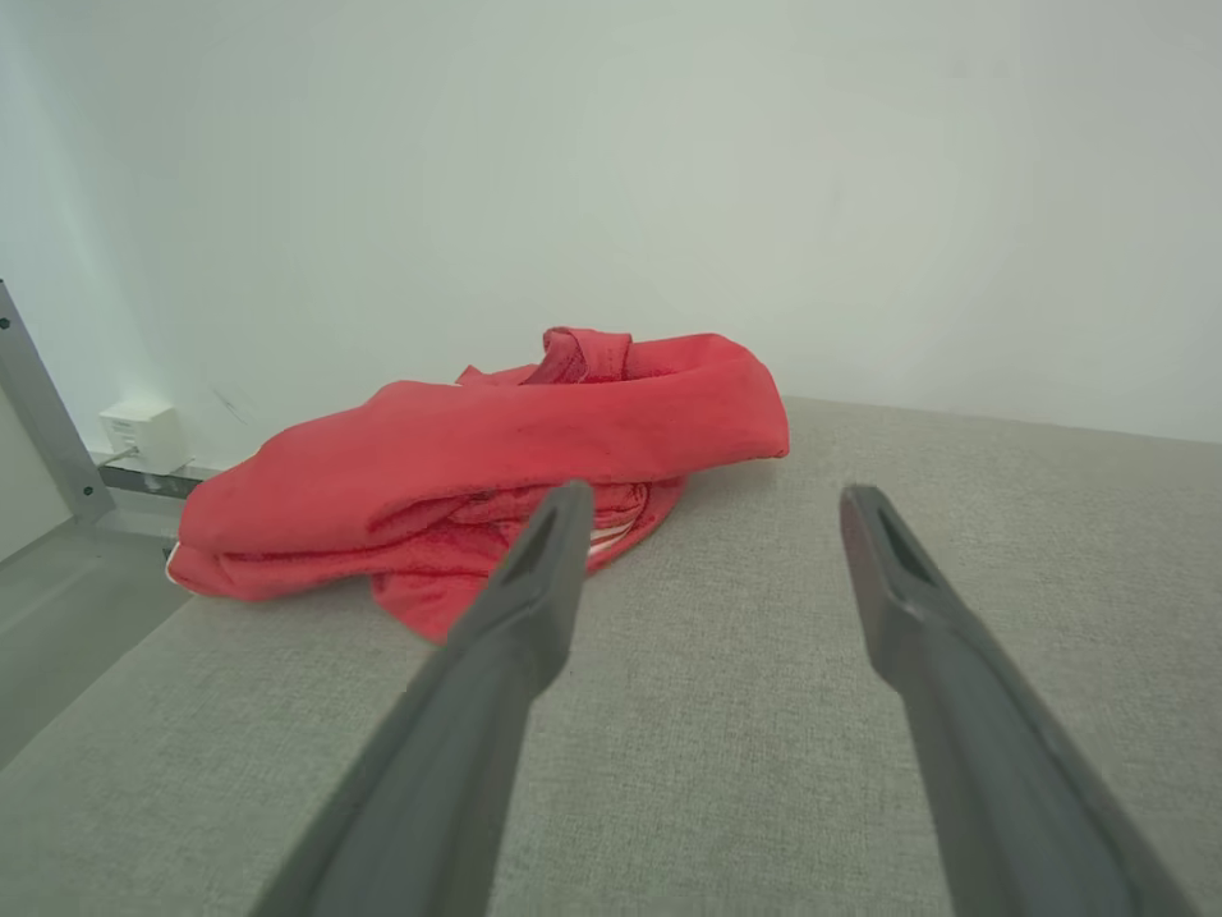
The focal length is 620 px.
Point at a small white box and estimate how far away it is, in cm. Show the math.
Position in the image: (143, 430)
Endpoints: (132, 398), (157, 473)
Apparent size = √((157 − 132)² + (473 − 398)²) = 79 px
True size ≈ 10.8 cm
Distance = focal length × true size ÷ apparent size = 620 × 10.8 ÷ 79 = 84.8 cm
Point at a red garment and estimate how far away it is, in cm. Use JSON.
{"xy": [488, 443], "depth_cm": 26.6}
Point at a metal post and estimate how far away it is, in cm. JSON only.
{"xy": [27, 391], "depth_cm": 69.0}
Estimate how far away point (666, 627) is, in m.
0.269
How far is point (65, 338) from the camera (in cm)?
75.5
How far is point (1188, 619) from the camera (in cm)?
27.1
